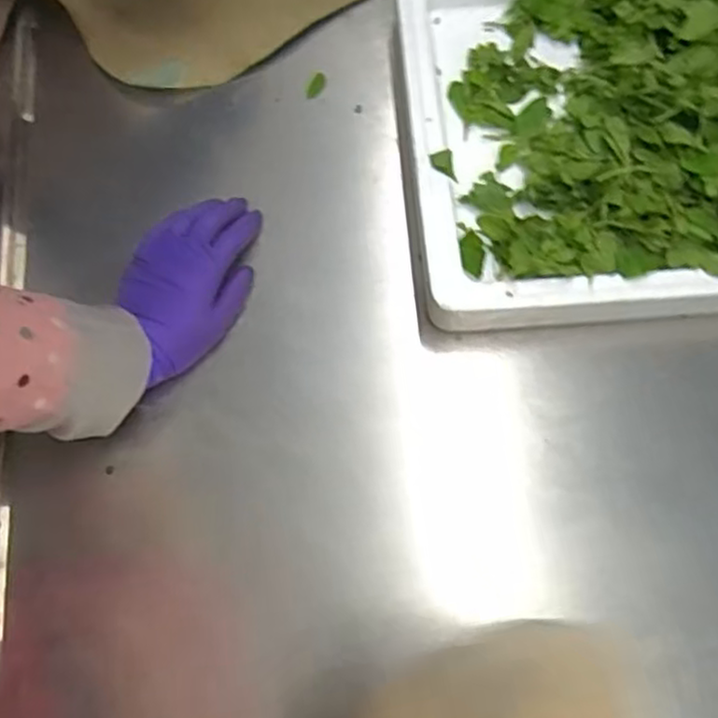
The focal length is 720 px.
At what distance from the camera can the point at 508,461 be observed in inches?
22.53

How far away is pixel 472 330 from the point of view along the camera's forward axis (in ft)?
1.978

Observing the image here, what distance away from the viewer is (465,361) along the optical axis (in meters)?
0.607

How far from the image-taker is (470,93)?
0.650m

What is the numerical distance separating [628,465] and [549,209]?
0.729 ft

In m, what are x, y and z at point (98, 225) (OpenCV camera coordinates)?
(-0.245, -0.128, 0.687)

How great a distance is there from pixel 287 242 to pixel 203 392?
15.7 cm

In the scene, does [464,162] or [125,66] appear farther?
[125,66]

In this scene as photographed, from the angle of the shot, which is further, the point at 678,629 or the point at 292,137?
the point at 292,137

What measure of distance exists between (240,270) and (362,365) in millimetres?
132

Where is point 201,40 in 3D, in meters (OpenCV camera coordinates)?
(-0.150, -0.307, 0.683)

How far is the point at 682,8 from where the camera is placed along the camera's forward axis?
610mm

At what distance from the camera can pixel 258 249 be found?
2.108 feet

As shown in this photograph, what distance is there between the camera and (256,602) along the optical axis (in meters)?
0.554

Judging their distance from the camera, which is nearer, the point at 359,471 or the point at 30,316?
the point at 30,316

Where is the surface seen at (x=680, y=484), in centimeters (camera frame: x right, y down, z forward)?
(25.6, 9.8, 56.4)

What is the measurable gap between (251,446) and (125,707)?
199 mm

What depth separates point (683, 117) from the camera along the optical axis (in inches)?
22.47

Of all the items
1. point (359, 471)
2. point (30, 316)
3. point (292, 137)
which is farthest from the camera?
point (292, 137)

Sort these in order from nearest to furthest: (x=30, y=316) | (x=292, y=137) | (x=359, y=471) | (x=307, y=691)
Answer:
(x=30, y=316) < (x=307, y=691) < (x=359, y=471) < (x=292, y=137)

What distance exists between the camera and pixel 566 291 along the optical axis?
56.5cm

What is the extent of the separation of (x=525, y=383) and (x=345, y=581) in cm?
21.4

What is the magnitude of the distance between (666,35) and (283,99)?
0.362 m
